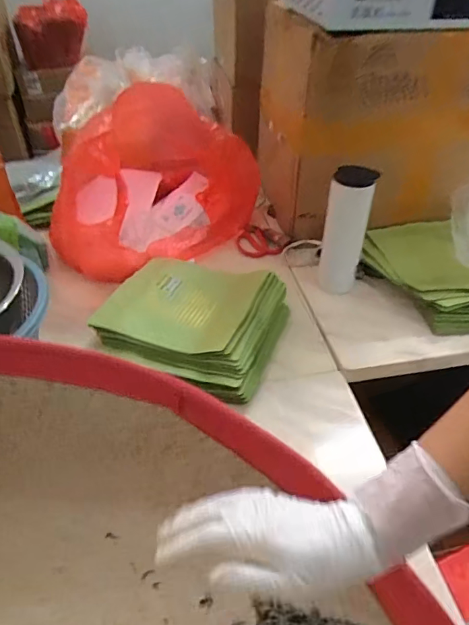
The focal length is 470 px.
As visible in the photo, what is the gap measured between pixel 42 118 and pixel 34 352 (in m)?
2.31

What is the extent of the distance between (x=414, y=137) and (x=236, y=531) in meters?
0.80

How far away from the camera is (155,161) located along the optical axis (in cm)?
115.3

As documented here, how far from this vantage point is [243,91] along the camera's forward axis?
3.755 ft

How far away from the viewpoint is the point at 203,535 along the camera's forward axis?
35.6cm

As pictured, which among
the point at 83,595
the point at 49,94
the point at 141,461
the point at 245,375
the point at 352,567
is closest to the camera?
the point at 352,567

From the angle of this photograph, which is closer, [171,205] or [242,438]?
[242,438]

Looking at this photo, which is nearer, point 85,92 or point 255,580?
point 255,580

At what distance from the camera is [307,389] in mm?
692

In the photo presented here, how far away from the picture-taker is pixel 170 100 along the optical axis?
891mm

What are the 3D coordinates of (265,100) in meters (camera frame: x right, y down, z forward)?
(0.069, -0.477, 1.056)

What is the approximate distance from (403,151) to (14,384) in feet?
2.54

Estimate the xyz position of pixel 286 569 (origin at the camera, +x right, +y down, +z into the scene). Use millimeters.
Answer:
(36, 182, 332)

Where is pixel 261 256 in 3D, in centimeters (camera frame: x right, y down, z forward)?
(5.5, -11.4, 96.2)

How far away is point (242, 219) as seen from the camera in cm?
108.2

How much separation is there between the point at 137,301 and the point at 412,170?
0.59 m

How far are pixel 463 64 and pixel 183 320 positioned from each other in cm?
65.0

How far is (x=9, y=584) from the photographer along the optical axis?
1.572 feet

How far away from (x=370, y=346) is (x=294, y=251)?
27.9 centimetres

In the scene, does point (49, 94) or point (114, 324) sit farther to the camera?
point (49, 94)

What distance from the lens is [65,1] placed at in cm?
207.2

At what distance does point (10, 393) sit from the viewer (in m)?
0.51

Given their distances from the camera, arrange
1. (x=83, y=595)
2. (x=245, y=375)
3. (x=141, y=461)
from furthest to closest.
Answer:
(x=245, y=375)
(x=141, y=461)
(x=83, y=595)
